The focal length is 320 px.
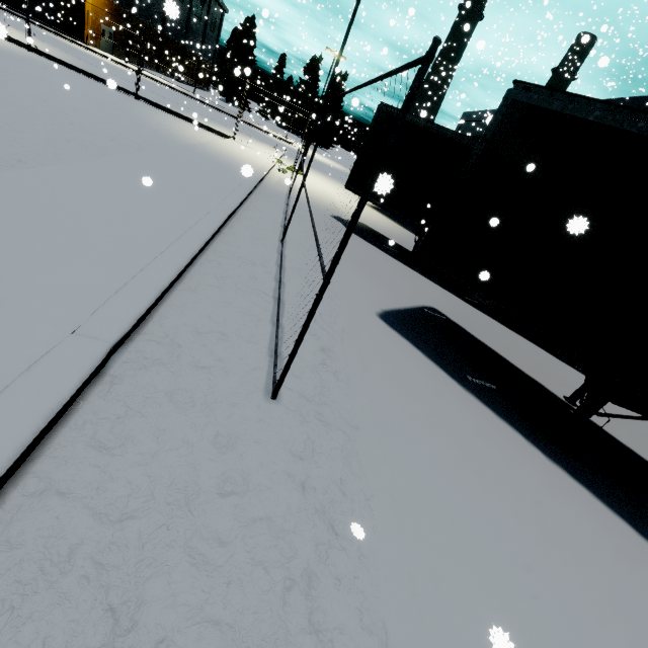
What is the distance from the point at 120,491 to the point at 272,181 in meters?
13.4

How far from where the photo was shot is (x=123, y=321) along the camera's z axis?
314 centimetres

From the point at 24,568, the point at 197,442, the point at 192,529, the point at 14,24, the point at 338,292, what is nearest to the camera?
the point at 24,568

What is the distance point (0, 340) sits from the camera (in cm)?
250

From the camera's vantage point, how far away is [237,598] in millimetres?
1923

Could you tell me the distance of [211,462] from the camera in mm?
2527

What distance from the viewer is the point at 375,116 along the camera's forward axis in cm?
1080

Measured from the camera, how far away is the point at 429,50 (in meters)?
1.92

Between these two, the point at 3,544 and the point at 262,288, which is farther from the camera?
the point at 262,288

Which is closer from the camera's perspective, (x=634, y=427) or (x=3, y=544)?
(x=3, y=544)

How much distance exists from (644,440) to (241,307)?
8.63m

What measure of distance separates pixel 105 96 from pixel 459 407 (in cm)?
1866

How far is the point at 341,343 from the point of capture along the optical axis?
503 cm

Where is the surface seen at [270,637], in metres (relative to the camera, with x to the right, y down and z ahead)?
(-0.30, 1.77, 1.83)

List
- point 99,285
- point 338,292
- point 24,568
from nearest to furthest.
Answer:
point 24,568, point 99,285, point 338,292

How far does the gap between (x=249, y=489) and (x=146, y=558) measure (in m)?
0.76

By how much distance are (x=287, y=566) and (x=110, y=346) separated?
2.29 metres

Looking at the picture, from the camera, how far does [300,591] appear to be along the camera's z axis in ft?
6.77

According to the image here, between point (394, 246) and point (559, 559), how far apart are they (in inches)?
445

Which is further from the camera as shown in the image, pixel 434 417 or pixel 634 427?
pixel 634 427

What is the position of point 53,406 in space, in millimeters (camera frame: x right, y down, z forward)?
(-1863, 568, 2229)

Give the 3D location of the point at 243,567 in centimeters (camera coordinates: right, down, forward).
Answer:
(-51, 154, 205)

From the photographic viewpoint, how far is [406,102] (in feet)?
6.74
